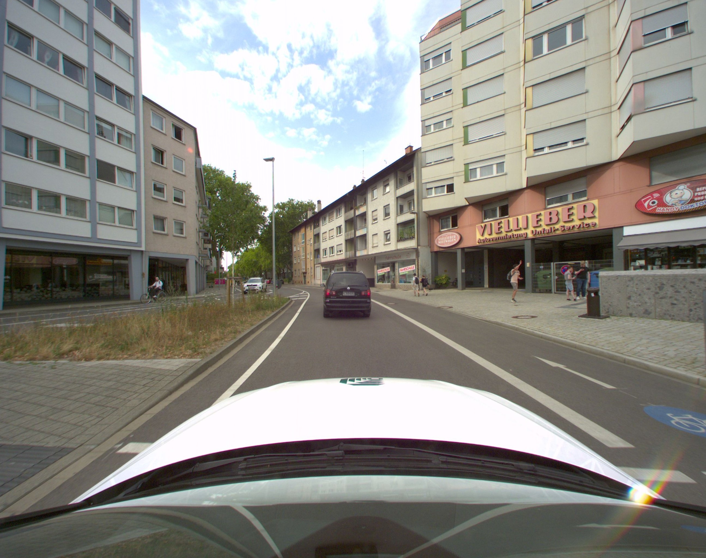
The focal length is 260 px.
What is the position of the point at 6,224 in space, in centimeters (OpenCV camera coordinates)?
(-1811, -266, 1361)

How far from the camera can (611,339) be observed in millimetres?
5958

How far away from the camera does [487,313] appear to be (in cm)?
1075

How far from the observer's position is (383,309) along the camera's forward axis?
12.2 meters

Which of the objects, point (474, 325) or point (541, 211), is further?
point (541, 211)

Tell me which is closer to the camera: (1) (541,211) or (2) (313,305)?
(2) (313,305)

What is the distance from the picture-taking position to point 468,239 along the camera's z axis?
21.4 meters

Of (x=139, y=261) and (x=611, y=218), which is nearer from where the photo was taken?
(x=611, y=218)

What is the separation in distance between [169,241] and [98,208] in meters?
5.31

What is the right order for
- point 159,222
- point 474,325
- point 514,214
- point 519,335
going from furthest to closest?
point 159,222
point 514,214
point 474,325
point 519,335

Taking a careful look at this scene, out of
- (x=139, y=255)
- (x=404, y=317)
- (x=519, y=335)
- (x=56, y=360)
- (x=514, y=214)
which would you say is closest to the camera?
(x=56, y=360)

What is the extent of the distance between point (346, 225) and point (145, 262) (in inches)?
956

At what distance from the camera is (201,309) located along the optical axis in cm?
805

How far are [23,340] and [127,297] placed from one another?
690 inches

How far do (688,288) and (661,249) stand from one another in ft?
25.3

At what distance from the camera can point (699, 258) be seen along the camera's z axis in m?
11.4

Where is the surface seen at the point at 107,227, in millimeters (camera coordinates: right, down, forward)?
(-16937, -3324, 17886)

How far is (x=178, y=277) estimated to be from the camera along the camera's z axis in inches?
1486

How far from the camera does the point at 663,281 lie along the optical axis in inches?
293

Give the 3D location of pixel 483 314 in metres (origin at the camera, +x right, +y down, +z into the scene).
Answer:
(5.05, 1.47, 10.61)

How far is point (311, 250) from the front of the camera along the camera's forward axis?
52.0 meters

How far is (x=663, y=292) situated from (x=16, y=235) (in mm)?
28042

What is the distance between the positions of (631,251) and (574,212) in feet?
10.7
